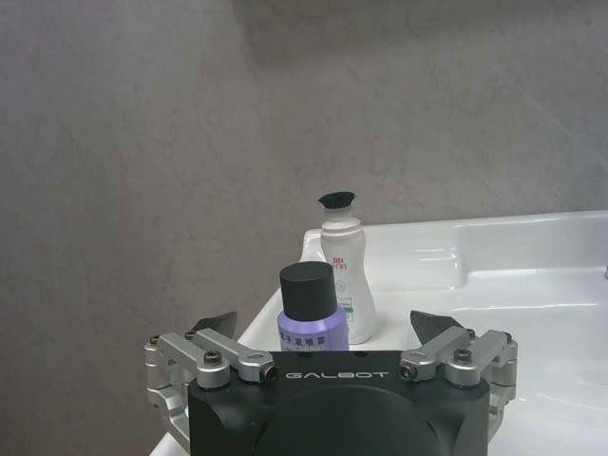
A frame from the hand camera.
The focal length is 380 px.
nearer of pixel column 431, row 256 and pixel column 124, row 224 = pixel column 431, row 256
range pixel column 223, row 114 to pixel column 431, row 256 (meters) = 0.357
pixel column 294, row 196 depth (from camera) (meters) = 0.561
